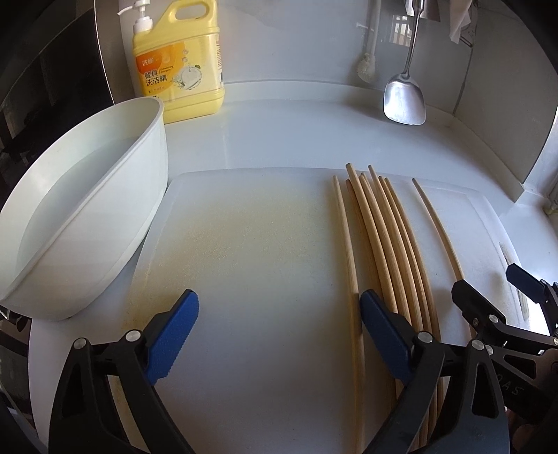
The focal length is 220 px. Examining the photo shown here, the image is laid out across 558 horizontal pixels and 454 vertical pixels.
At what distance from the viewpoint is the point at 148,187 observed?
136 millimetres

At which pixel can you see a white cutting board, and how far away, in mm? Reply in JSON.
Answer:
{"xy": [251, 265], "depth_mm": 134}

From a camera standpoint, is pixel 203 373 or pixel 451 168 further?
pixel 451 168

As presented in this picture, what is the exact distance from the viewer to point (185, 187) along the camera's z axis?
18.0 cm

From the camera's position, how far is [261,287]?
0.410 ft

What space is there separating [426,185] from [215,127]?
0.928 feet

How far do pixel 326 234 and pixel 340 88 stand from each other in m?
0.346

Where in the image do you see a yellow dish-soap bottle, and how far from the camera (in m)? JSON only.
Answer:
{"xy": [181, 66], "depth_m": 0.221}

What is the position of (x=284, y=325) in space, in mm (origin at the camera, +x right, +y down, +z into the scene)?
(3, 51, 111)

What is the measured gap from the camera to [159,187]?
0.161m

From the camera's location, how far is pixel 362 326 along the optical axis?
109 mm

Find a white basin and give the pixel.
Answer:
[80,216]

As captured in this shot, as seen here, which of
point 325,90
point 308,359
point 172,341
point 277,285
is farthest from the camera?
point 325,90

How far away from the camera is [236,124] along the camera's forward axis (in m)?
0.274

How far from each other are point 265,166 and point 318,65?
0.917 feet

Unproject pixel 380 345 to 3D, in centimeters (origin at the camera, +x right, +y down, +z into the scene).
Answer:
(4.7, 5.2, 8.1)

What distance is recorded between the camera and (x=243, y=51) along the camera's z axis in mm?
276

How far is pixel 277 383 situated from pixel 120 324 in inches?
4.49

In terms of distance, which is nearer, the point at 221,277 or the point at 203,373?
the point at 203,373

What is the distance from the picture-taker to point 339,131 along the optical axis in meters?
0.267
